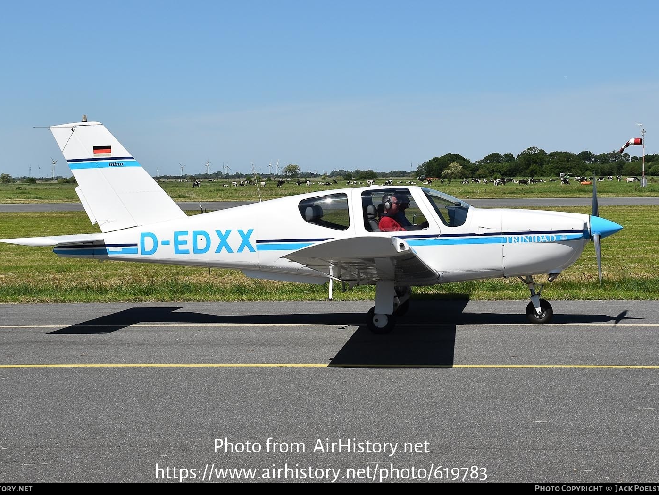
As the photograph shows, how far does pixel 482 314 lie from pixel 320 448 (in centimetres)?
585

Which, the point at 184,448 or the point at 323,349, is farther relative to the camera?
the point at 323,349

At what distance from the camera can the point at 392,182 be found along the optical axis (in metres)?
75.7

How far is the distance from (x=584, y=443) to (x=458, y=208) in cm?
466

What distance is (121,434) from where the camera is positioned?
5406 millimetres

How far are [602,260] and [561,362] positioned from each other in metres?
10.7

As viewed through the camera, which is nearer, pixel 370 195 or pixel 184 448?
pixel 184 448

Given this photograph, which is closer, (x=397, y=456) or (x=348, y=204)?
(x=397, y=456)

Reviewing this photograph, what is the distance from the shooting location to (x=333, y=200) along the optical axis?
9.21 m

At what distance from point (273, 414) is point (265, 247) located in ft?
13.0

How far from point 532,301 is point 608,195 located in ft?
146

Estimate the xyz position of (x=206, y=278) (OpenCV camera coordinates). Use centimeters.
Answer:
(-282, 72, 1546)

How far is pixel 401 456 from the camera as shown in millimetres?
4890

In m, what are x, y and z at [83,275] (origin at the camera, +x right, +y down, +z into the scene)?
(-6.06, 0.69, 16.49)

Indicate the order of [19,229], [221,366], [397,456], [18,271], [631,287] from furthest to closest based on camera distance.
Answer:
[19,229]
[18,271]
[631,287]
[221,366]
[397,456]

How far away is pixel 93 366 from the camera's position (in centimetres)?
762

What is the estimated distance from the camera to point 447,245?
9.07m

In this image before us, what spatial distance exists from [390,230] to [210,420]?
415 cm

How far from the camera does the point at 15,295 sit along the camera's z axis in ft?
42.2

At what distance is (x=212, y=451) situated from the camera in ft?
16.5

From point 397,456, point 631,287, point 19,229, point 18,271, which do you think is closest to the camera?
point 397,456

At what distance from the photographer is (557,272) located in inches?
361

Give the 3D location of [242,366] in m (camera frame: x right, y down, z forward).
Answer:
(-0.97, 1.33, 7.54)
